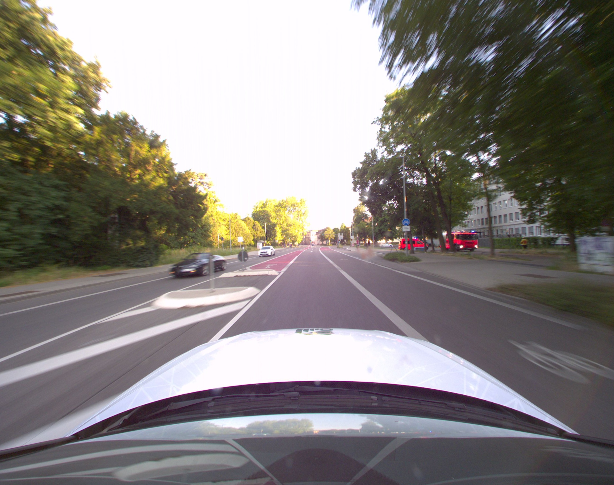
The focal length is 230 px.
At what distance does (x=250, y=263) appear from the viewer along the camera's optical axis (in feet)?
64.9

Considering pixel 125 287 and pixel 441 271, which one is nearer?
pixel 125 287

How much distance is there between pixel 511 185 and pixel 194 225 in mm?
21681

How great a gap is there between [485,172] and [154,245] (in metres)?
22.3

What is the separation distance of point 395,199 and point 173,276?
74.1 feet

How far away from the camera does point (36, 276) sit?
11.6m

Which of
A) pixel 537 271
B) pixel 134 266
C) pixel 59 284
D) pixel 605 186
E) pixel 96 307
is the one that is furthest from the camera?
pixel 134 266

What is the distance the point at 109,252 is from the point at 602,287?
26115mm

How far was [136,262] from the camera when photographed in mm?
17467

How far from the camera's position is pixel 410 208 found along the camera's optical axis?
2317 centimetres

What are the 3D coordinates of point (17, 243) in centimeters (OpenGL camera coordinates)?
(-1412, -10, -1104)

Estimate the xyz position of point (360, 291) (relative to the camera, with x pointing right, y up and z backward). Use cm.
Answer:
(152, -156, -716)

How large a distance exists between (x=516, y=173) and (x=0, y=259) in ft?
68.6

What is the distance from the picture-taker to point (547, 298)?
515 centimetres

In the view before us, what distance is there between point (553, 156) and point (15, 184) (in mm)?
20892

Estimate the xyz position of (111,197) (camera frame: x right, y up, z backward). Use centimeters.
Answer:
(-1182, 255, -1360)

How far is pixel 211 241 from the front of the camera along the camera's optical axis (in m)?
53.6

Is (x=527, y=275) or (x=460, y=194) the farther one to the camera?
(x=460, y=194)

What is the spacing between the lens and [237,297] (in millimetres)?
6392

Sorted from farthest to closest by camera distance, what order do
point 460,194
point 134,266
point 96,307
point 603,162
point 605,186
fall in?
point 460,194 > point 134,266 > point 605,186 > point 96,307 > point 603,162

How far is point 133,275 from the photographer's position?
45.8ft

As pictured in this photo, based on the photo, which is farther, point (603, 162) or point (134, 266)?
point (134, 266)

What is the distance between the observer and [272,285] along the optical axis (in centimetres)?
869
